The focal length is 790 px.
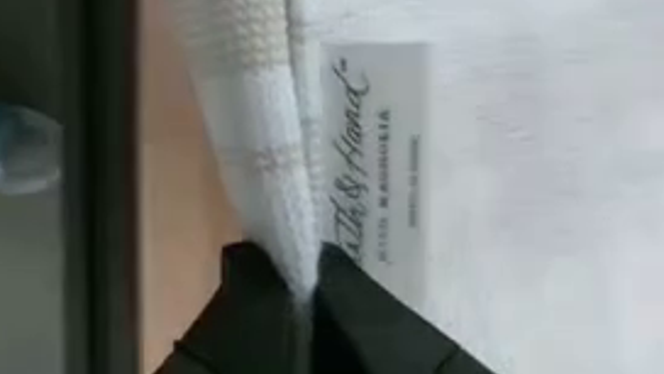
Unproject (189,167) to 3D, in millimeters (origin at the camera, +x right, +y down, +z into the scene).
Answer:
(-37, -5, 204)

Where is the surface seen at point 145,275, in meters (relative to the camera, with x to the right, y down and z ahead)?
(-0.049, 0.023, 0.206)

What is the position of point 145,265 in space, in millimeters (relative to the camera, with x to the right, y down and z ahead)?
(-49, 20, 206)

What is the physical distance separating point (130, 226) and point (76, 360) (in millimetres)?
43

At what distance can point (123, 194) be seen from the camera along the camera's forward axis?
0.202m

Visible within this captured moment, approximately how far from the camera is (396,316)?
85mm

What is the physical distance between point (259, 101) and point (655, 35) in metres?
0.136

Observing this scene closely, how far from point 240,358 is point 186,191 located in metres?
0.135

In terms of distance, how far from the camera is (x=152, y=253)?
0.674 ft

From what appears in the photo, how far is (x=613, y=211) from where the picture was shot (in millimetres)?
204

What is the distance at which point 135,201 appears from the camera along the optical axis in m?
0.203

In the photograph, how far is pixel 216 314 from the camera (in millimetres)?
84

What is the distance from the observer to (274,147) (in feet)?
0.333

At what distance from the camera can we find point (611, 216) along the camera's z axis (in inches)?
8.03

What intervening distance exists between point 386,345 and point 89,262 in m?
0.142

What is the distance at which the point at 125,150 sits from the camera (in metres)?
0.200
